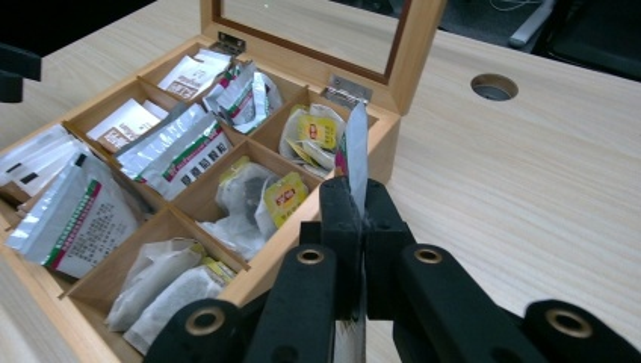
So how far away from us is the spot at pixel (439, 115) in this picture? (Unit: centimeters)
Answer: 34.5 centimeters
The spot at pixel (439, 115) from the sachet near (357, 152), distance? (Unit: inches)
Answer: 11.3 inches
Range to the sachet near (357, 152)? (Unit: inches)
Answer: 3.5 inches
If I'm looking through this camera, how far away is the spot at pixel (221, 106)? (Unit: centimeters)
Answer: 25.2 centimeters
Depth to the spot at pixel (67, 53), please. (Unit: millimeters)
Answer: 472 millimeters
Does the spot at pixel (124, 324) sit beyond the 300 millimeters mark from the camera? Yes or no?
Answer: no
